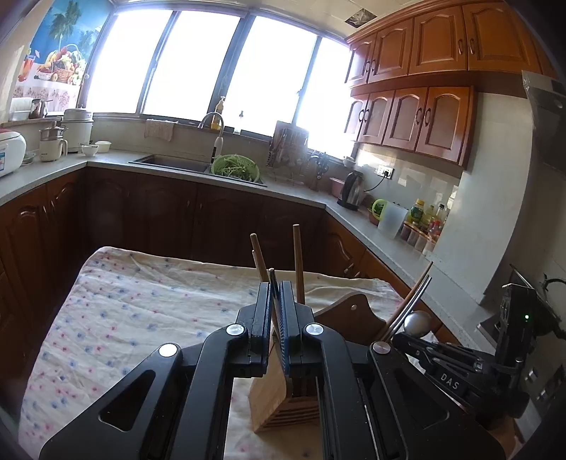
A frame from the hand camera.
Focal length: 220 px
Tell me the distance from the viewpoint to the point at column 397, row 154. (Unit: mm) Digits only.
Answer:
1374
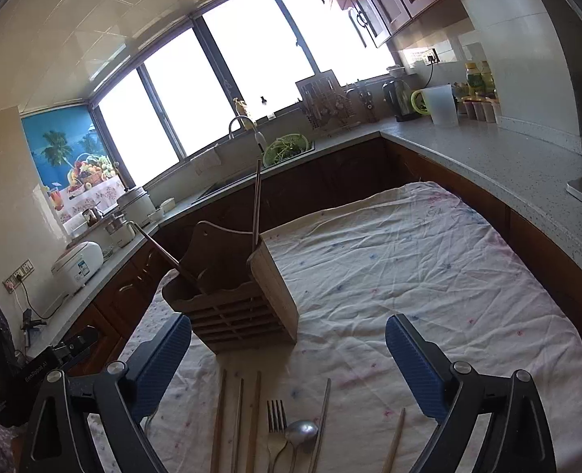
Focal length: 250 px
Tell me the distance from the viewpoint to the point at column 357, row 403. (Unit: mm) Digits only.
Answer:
211
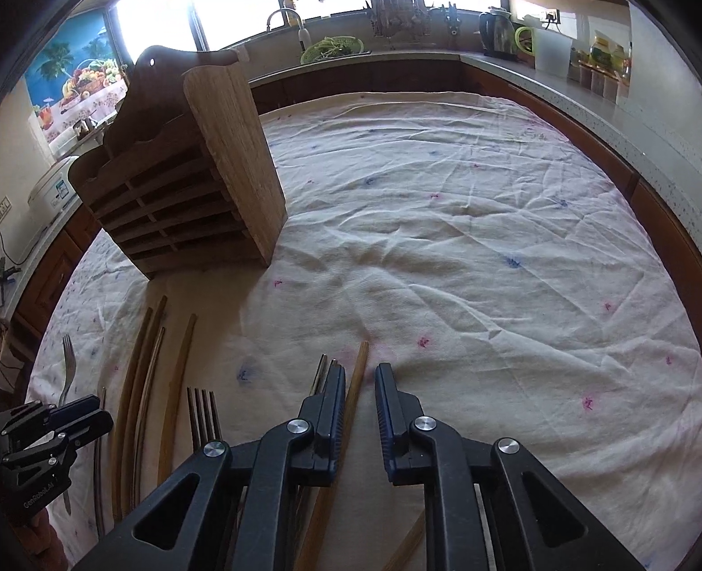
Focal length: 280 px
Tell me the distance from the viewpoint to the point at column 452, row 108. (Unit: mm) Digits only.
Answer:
319
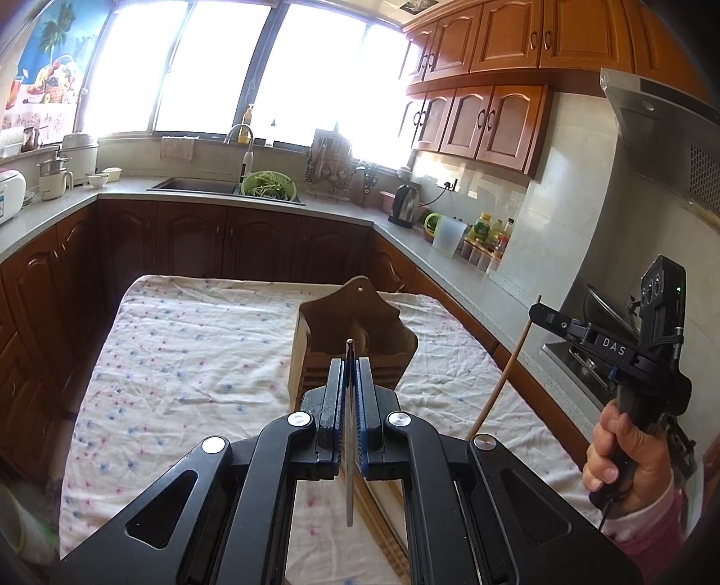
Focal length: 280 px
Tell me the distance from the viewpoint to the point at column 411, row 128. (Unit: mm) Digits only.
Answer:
1544
